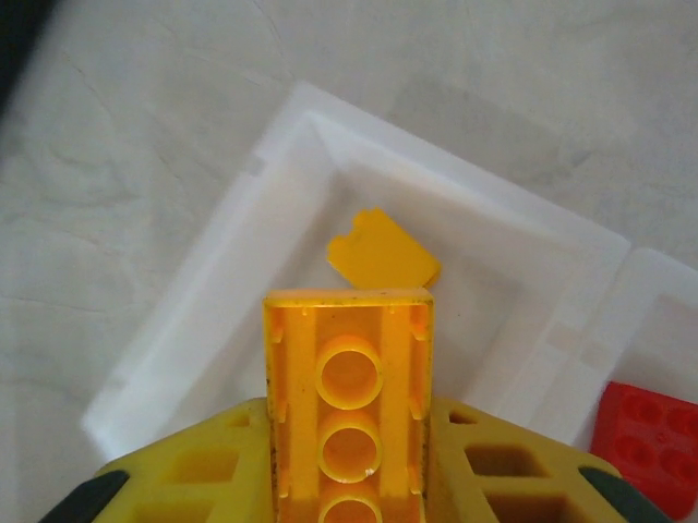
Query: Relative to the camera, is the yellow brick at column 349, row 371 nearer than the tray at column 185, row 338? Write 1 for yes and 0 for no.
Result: 1
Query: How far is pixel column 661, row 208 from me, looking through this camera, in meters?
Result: 0.196 meters
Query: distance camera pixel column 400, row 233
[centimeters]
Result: 18.1 centimeters
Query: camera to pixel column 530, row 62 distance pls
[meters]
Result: 0.219 meters
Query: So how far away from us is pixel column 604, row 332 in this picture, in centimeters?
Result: 11.9 centimeters
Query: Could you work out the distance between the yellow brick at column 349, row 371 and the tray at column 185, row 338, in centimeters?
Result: 11.1 centimeters
